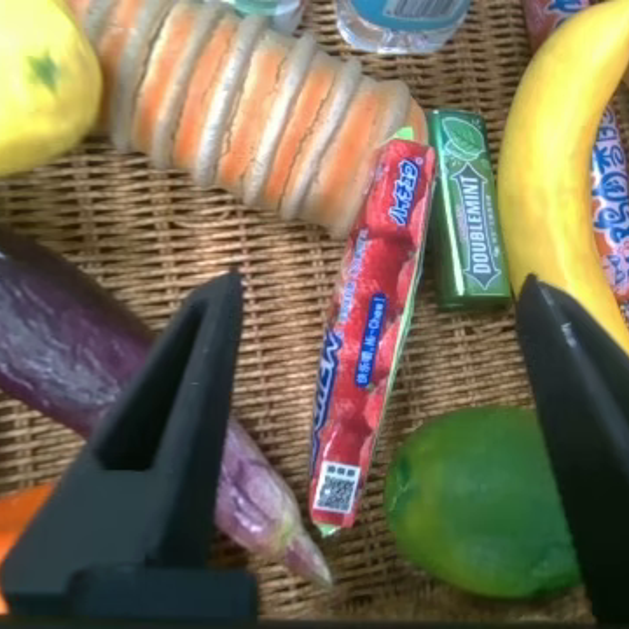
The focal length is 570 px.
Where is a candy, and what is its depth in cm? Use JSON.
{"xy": [373, 294], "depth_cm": 20.0}
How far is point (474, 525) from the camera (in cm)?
17.0
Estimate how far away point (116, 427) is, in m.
0.09
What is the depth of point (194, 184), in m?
0.23
